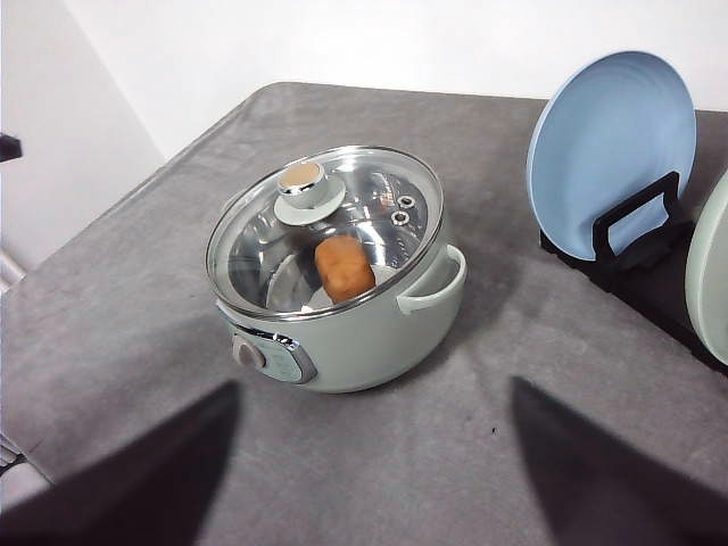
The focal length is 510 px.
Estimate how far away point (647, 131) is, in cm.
52.8
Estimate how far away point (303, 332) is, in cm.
42.9
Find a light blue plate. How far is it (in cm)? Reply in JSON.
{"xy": [615, 130], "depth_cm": 51.9}
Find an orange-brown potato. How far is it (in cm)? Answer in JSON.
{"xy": [342, 264], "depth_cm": 50.6}
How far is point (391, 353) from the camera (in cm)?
46.0
